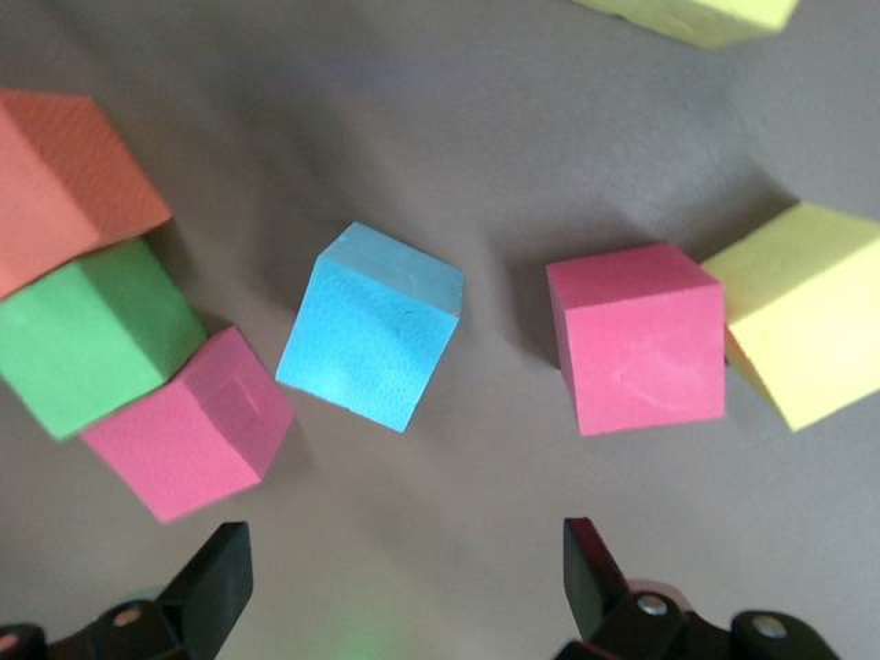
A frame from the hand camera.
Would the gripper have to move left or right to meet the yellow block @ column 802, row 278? Right, as far as I can tell.
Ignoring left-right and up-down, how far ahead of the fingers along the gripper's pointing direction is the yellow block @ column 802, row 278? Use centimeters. About 4 centimeters along the axis.
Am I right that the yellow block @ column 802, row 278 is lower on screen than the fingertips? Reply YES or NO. NO.
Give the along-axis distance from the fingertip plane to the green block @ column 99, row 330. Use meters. Roughly 0.06 meters ahead of the tips.
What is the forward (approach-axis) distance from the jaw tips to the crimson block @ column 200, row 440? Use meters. Around 0.07 meters to go.
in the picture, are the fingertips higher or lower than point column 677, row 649 In the picture, the fingertips appear higher than point column 677, row 649.
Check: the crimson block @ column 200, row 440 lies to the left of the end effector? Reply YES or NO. YES
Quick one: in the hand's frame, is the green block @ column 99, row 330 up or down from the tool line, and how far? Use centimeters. In the end effector's frame, the vertical correction needed to align with the green block @ column 99, row 330 is 5 centimeters up.
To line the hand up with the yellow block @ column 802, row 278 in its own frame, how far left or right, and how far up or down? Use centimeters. The gripper should go 15 centimeters right and 8 centimeters up.
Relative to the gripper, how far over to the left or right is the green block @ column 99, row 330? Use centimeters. Something like 13 centimeters left.
